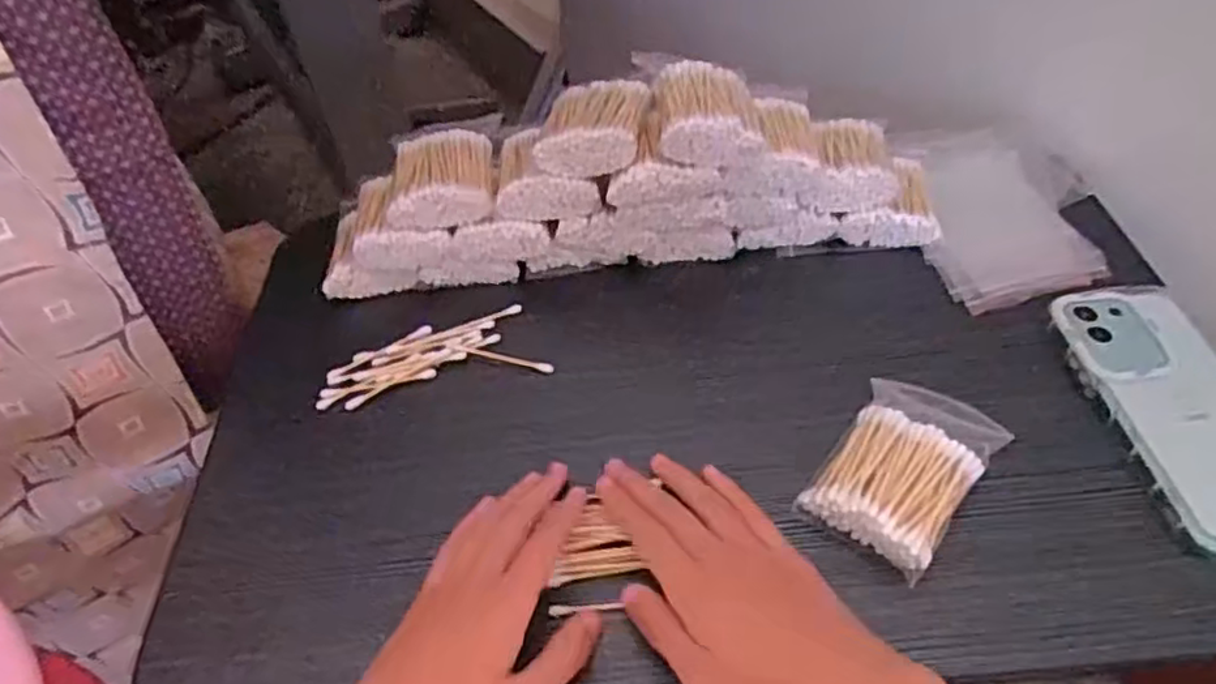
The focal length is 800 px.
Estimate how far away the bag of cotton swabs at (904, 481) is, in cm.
41.2
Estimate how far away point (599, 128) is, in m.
0.484
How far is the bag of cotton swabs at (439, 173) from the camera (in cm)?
51.8
